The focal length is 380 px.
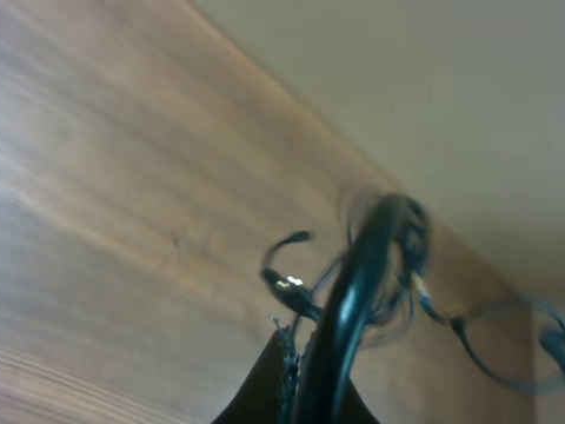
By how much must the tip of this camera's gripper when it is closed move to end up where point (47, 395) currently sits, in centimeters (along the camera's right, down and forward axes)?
(-22.3, 13.7, 27.0)

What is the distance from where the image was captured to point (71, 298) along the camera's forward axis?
396 mm

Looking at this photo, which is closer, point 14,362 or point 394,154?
point 14,362

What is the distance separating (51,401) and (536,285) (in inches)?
39.78

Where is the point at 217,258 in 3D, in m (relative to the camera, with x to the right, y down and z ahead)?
(-0.084, 0.060, 0.500)

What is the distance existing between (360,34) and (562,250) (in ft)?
2.071

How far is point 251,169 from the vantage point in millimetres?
568

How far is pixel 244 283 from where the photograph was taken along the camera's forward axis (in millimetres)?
514

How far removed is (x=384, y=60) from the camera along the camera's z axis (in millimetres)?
551

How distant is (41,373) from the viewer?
0.367m

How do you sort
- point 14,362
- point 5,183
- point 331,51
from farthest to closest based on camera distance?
point 331,51 > point 5,183 > point 14,362

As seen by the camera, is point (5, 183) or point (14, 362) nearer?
point (14, 362)

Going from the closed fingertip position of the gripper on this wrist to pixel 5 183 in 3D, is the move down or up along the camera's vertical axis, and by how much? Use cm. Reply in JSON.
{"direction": "up", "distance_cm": 6.3}

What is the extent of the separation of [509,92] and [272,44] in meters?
0.356

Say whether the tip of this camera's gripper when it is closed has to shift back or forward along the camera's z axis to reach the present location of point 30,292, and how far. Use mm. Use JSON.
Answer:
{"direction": "forward", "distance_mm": 283}

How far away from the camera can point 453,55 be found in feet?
1.667

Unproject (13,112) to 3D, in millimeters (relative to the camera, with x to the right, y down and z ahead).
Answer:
(-279, -104, 409)

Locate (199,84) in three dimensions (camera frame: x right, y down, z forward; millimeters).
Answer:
(-118, -183, 554)

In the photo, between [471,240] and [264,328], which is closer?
[264,328]

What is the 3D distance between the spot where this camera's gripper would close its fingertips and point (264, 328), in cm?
43.7

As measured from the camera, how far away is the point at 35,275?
38.4 centimetres

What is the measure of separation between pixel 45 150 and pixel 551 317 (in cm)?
117.1

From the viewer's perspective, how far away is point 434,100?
0.579 meters

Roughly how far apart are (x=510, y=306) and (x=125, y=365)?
89.8 cm

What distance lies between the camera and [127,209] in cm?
45.2

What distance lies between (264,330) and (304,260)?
12.3 cm

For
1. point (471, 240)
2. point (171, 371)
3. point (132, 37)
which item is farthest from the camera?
point (471, 240)
